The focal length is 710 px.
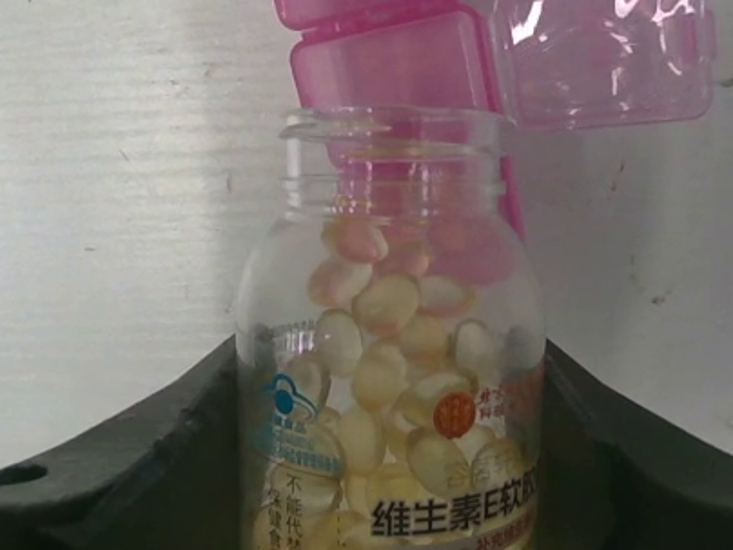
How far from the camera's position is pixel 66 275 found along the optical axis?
7.23 inches

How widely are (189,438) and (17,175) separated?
0.115 meters

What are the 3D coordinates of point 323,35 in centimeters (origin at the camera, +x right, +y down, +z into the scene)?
(-0.8, -4.7, 13.7)

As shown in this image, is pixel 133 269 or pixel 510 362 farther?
pixel 133 269

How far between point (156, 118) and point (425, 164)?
0.289 ft

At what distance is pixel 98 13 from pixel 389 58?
7.2 centimetres

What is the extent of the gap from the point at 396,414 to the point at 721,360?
116mm

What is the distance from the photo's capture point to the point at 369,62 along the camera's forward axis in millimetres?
137

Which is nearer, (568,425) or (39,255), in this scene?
(568,425)

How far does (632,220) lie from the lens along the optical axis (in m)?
0.166

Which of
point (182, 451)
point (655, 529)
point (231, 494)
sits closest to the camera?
point (655, 529)

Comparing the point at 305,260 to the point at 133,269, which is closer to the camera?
the point at 305,260

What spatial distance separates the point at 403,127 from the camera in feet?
0.343

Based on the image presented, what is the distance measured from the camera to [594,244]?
0.552 ft

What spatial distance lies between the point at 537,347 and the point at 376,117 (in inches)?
1.75

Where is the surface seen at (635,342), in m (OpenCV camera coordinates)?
(0.068, 0.017, 0.176)

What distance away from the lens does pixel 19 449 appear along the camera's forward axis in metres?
0.203

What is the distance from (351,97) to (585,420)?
7.9 cm

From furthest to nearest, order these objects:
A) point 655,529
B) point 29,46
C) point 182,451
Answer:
point 29,46 → point 182,451 → point 655,529

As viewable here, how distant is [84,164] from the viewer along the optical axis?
17.3 cm

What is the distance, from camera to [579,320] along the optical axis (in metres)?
0.175

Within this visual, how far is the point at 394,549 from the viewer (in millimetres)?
99

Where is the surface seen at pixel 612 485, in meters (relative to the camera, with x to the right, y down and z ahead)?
(0.028, 0.023, 0.078)
